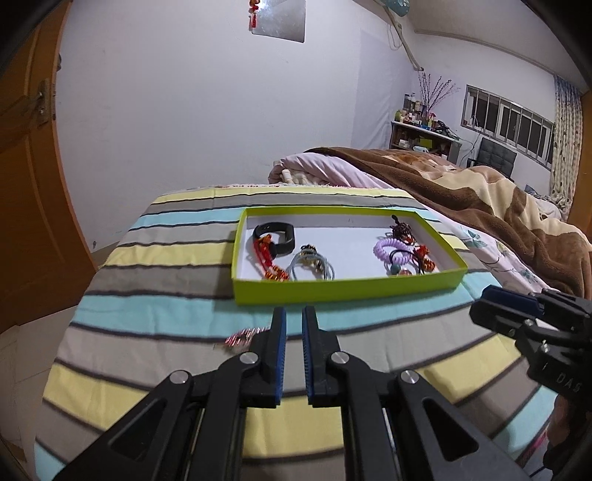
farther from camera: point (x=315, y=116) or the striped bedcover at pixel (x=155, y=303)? It's point (x=315, y=116).
